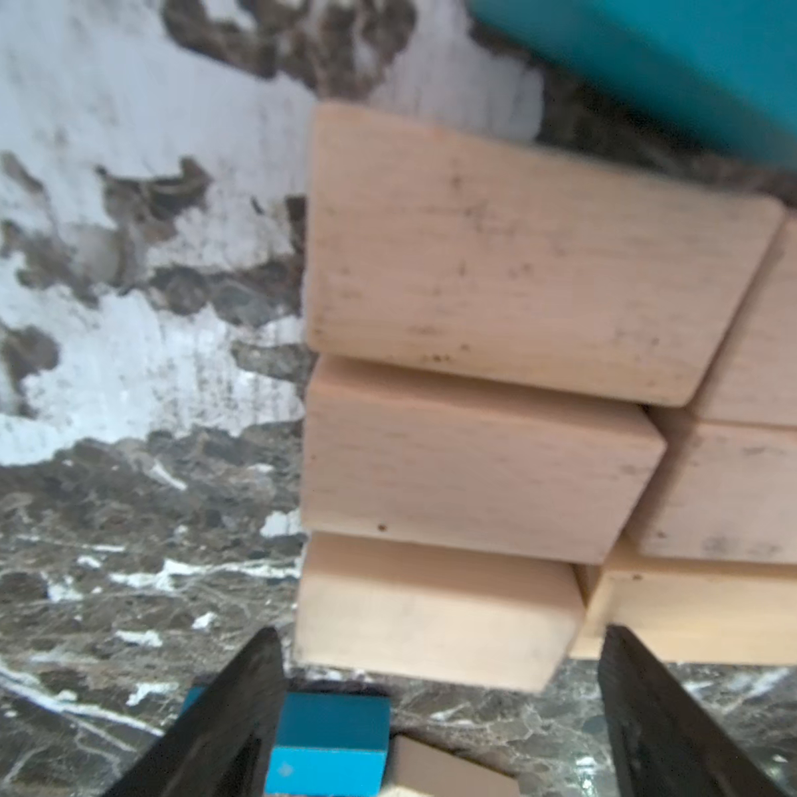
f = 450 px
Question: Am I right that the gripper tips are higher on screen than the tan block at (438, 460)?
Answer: no

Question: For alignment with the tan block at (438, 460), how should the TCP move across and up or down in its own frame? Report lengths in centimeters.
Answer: left: 0.1 cm, then up: 4.6 cm

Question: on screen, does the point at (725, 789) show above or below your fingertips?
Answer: below

